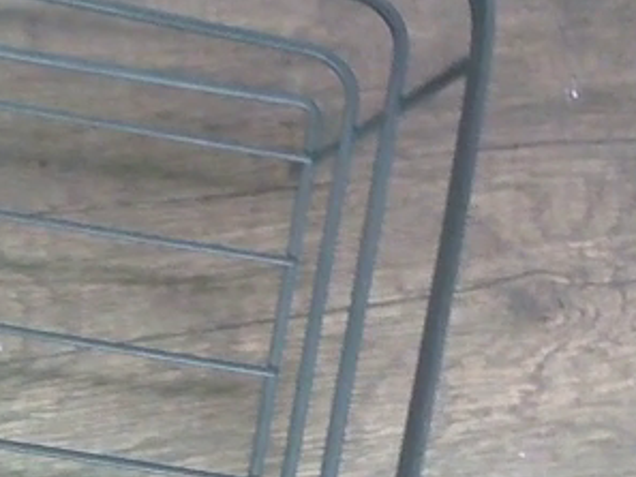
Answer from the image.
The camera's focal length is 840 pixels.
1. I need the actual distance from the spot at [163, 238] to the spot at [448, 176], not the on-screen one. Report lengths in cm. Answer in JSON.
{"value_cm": 9.3}
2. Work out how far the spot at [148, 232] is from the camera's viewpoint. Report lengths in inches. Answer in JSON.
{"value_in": 10.0}
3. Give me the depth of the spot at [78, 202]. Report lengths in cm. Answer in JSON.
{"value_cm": 25.1}
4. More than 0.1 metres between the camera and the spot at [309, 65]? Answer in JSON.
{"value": true}
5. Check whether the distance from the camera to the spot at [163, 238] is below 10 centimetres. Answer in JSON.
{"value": false}
